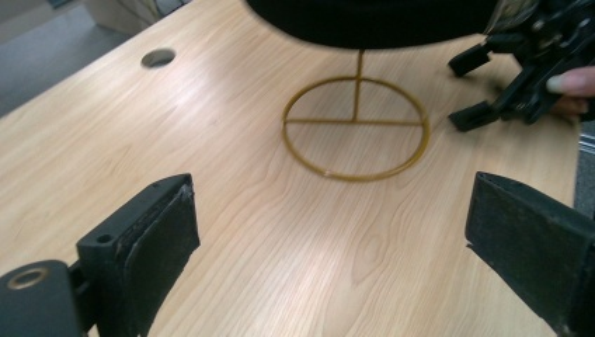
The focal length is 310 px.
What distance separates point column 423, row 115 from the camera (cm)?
32.9 cm.
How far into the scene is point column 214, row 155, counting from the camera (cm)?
31.8 cm.
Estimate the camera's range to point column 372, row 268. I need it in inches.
9.4 in.
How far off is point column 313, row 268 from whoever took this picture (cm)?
24.1 cm.
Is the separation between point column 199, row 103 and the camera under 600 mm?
Yes.
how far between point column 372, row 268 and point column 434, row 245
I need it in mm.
55 mm.
